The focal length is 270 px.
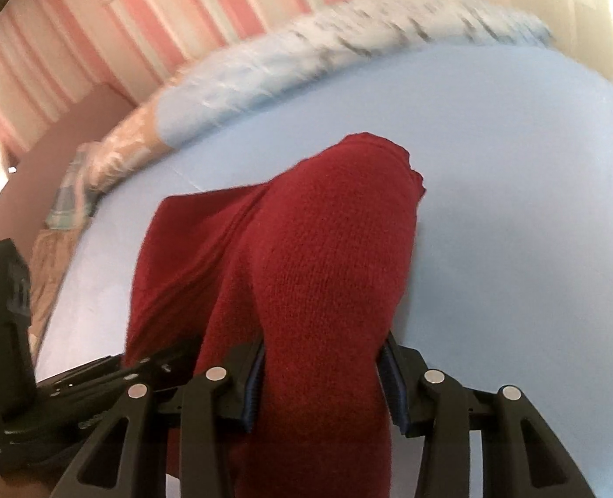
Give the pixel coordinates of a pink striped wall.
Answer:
(155, 29)

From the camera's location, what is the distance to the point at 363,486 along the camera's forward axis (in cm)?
6.4

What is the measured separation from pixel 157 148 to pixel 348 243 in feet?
2.930

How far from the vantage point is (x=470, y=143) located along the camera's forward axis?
314 mm

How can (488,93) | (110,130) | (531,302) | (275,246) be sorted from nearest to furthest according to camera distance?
(275,246) < (531,302) < (488,93) < (110,130)

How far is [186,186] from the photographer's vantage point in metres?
0.580

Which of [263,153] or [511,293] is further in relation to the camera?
[263,153]

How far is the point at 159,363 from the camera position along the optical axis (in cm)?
11.4

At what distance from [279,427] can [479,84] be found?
0.596 m

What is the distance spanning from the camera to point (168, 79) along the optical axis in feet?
4.550

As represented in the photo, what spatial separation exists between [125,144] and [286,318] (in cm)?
102.2

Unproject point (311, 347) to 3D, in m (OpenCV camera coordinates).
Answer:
(0.002, 0.033, 0.088)

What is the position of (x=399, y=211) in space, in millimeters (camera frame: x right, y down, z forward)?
(43, -18, 121)

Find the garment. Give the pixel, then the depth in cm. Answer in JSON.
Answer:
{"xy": [322, 257], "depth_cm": 9.9}

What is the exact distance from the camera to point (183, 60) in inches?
50.69

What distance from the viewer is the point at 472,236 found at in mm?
245

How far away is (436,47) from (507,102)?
307 millimetres

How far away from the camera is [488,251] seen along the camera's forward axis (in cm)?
22.8
